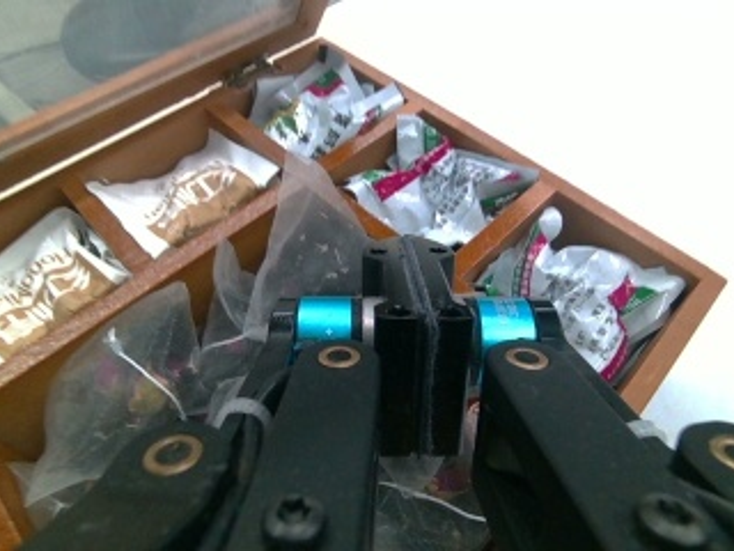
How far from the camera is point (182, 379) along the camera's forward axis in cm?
14.1

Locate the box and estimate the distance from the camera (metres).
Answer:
(675, 334), 0.147 metres

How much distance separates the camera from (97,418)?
0.423 feet

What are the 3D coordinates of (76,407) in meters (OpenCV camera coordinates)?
(-0.077, 0.035, 0.130)

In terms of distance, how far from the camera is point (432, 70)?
312mm

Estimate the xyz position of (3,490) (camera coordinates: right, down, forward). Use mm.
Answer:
(-89, 52, 119)

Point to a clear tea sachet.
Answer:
(303,246)

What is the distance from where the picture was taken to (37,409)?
13.8 cm

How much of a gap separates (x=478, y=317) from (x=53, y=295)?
13.5 cm

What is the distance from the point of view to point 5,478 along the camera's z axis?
0.12 metres

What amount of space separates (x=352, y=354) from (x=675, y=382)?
6.70 inches

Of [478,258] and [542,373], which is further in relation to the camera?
[478,258]

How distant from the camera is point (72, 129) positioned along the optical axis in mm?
170

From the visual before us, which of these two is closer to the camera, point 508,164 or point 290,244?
point 290,244

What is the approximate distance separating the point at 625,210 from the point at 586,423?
0.21 meters

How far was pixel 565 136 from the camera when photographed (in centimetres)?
27.7

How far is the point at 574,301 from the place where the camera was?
0.504 ft

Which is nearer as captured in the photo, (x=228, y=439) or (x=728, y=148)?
(x=228, y=439)

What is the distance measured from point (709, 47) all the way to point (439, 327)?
14.69 inches
